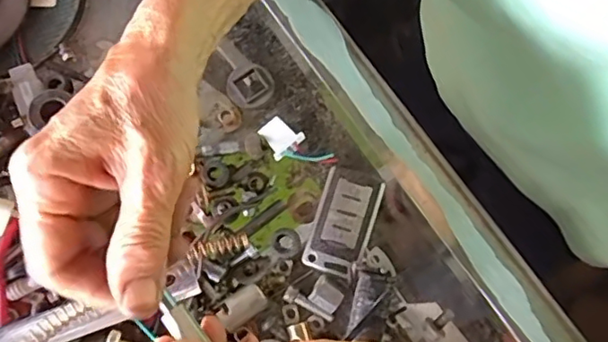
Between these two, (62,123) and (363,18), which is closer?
(62,123)

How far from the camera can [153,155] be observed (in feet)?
0.748

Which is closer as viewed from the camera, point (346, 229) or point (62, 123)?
point (62, 123)

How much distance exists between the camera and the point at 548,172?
49.5 cm

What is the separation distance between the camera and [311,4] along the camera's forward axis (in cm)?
36.0

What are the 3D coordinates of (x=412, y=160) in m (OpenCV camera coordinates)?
(0.064, -0.006, 0.340)

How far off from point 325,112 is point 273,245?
85 millimetres

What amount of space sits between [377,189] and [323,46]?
0.325 feet

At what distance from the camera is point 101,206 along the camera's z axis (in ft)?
0.862

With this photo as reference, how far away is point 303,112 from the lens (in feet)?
1.117

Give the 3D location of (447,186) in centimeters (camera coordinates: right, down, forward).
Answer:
(8.4, 0.9, 33.6)

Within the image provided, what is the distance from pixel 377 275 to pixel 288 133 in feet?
0.306

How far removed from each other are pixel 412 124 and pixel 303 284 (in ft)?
0.375

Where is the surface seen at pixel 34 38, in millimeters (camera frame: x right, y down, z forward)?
(-161, -80, 346)

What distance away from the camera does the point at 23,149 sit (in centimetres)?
22.5

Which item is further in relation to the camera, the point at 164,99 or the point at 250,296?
the point at 250,296

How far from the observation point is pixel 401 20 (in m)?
1.311

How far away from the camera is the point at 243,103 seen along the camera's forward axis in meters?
0.338

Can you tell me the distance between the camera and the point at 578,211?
1.618 ft

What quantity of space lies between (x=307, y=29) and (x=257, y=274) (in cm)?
15.4

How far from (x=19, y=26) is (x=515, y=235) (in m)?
0.569

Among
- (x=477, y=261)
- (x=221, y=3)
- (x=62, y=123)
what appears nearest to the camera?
(x=62, y=123)

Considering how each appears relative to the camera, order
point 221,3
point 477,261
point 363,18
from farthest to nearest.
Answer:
point 363,18
point 477,261
point 221,3
